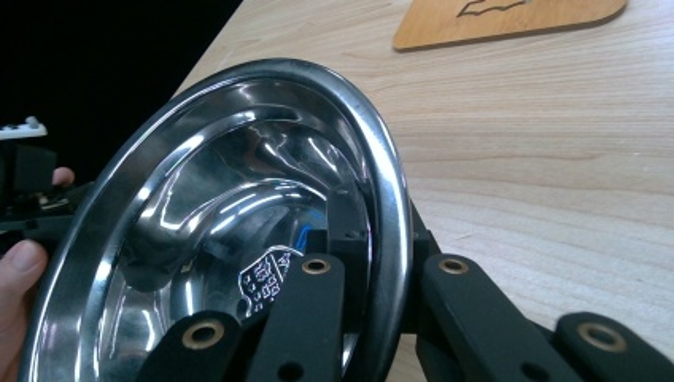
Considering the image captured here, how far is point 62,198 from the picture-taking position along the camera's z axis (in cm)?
25.4

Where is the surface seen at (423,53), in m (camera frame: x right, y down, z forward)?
(0.063, -0.099, 0.248)

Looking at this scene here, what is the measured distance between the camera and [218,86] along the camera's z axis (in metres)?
0.128

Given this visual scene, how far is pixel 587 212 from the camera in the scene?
0.141 meters

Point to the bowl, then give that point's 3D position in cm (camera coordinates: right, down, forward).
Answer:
(239, 215), at (-4.2, 1.1, 15.1)

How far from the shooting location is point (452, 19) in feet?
0.803

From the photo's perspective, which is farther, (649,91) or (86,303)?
(649,91)

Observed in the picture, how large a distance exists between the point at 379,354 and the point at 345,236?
24mm

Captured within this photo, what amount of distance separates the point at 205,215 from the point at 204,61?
409 mm

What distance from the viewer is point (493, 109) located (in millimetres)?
191

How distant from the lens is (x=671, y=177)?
5.21 inches

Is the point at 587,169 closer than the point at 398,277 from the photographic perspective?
No

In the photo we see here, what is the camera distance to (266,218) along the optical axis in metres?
0.145

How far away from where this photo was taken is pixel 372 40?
29.1 centimetres

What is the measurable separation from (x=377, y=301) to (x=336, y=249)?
0.013m

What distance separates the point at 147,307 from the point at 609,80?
0.233 metres

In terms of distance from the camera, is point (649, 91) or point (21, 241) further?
point (21, 241)

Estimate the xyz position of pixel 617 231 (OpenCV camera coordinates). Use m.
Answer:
(0.108, 0.016, 0.132)
